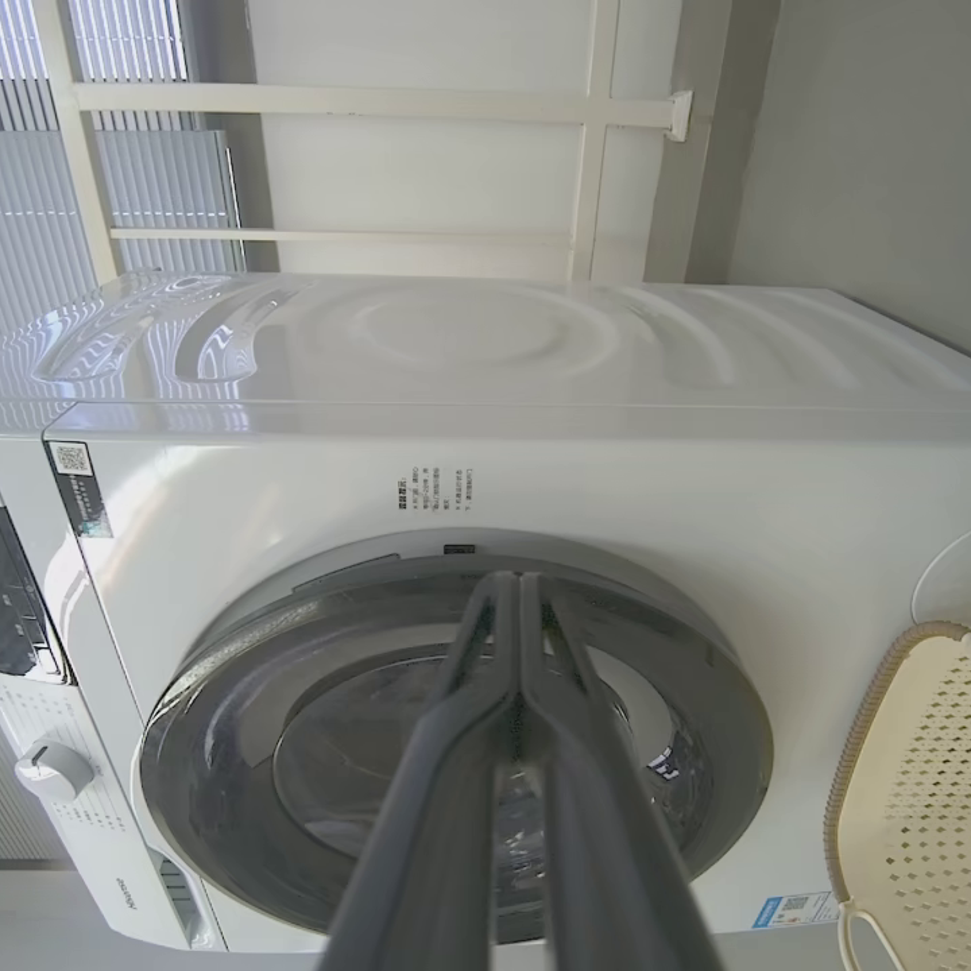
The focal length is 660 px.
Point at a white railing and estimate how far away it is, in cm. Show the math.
Location: (591, 109)
Endpoints: (64, 140), (606, 140)
Size in the image = 606 - 64 = 542 px
True size: about 82.8 cm
Distance = focal length * true size / size in the image = 660 * 82.8 / 542 = 100.8 cm
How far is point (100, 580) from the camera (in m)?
0.415
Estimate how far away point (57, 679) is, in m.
0.458
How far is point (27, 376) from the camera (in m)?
0.438
